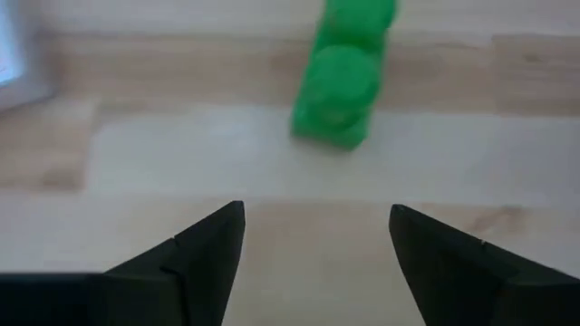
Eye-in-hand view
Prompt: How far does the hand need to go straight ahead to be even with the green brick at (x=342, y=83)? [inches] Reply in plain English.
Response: The gripper's remaining advance to be level with the green brick at (x=342, y=83) is 0.7 inches.

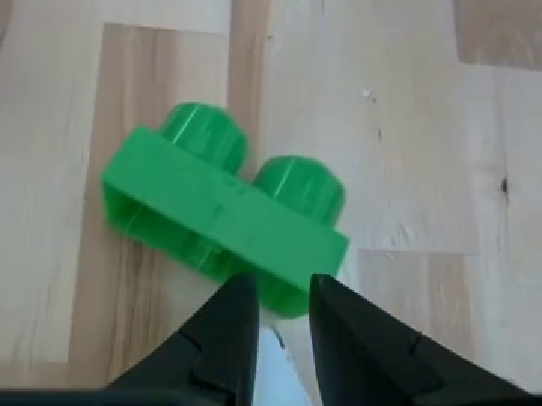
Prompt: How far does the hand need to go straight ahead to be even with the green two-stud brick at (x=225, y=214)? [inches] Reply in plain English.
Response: The gripper's remaining advance to be level with the green two-stud brick at (x=225, y=214) is 0.8 inches.

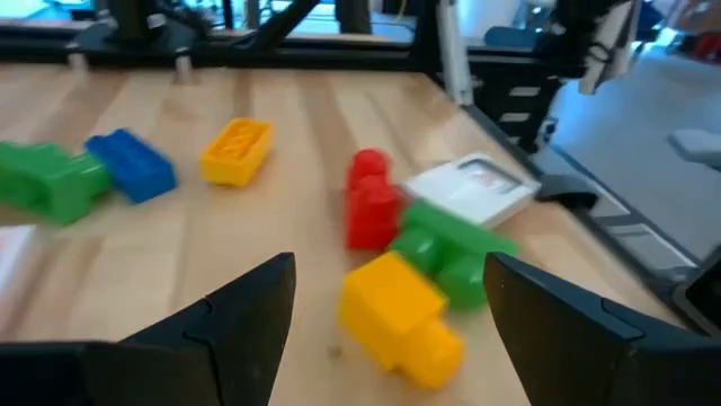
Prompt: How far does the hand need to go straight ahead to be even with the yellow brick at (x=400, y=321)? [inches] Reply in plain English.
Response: The gripper's remaining advance to be level with the yellow brick at (x=400, y=321) is 1.2 inches.

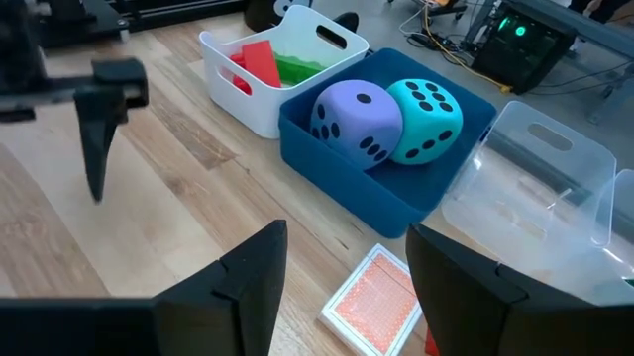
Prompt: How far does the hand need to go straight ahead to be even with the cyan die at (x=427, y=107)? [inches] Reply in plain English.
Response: The gripper's remaining advance to be level with the cyan die at (x=427, y=107) is 10.7 inches.

